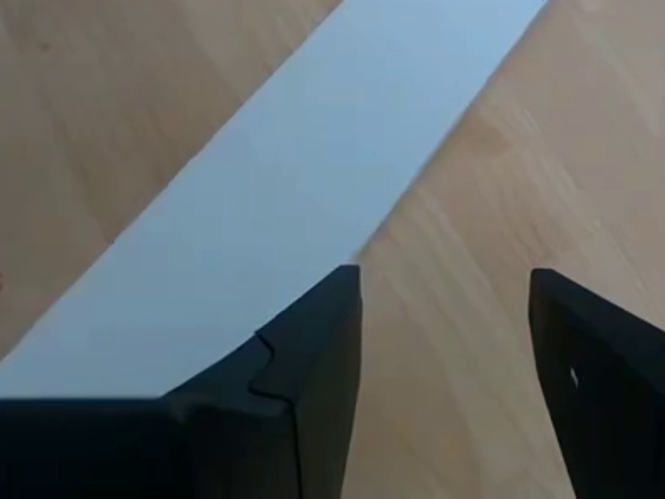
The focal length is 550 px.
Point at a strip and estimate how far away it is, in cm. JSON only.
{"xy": [269, 212], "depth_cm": 16.2}
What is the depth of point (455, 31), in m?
0.190
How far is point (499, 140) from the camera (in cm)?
18.3
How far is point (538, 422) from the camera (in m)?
0.161
